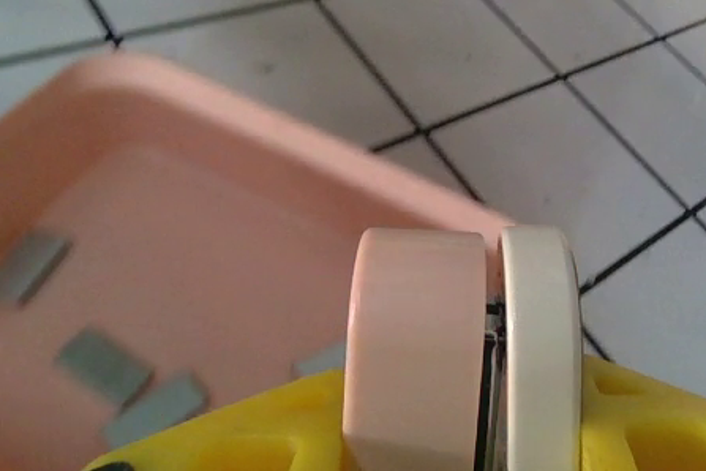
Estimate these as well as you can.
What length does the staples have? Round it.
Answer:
Around 1 in
